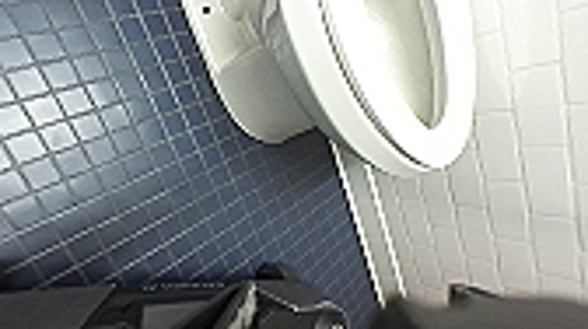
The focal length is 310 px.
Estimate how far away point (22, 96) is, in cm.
55.2
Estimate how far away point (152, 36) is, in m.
0.685
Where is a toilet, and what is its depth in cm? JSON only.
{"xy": [355, 68], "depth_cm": 40.6}
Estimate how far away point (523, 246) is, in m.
0.699
